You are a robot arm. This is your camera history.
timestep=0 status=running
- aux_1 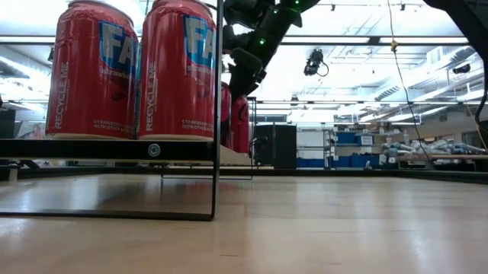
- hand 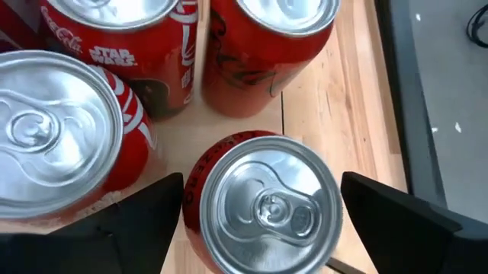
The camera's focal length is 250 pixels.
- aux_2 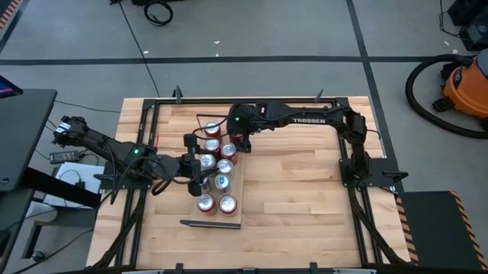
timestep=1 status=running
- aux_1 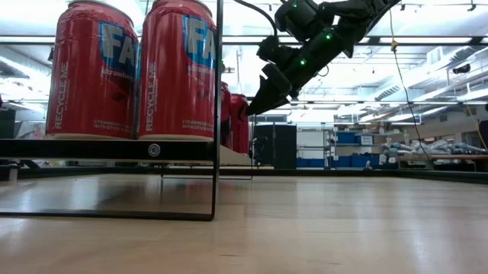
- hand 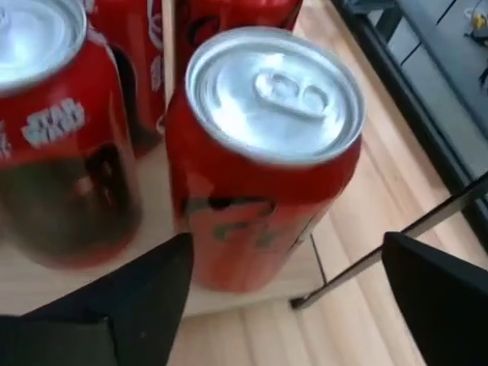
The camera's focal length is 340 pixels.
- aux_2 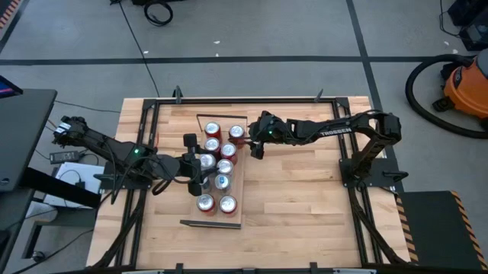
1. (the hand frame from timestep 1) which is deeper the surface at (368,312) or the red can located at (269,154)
The surface at (368,312)
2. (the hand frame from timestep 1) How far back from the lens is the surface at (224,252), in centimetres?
13.5cm
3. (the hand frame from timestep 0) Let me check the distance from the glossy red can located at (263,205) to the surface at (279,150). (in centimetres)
2.1cm
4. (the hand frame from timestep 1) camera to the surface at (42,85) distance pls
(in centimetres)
9.2cm
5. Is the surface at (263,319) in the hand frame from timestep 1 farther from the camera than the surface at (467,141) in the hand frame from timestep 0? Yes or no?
No
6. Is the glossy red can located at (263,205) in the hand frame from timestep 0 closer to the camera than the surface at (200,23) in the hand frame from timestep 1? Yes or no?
Yes
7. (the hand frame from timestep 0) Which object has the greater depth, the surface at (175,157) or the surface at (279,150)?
The surface at (175,157)
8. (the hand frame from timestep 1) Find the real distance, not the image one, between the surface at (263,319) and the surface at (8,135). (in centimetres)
18.6cm
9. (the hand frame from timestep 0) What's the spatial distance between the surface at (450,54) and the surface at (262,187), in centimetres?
205.9cm
